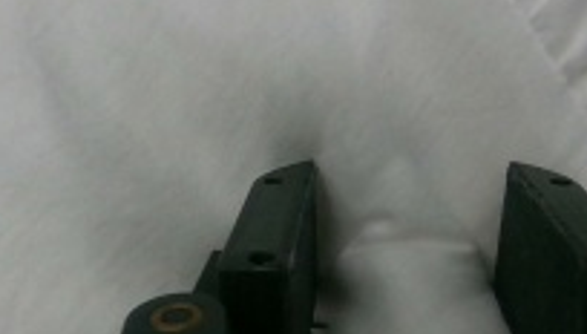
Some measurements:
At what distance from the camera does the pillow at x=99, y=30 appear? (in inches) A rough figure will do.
approximately 6 in
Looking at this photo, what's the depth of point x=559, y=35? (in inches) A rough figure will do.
approximately 5 in
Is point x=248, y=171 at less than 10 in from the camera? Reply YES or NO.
YES
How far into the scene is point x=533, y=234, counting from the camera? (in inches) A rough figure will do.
approximately 3 in
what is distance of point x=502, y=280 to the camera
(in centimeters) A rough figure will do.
approximately 11 cm
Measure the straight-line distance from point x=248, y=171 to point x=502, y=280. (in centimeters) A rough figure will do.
approximately 6 cm
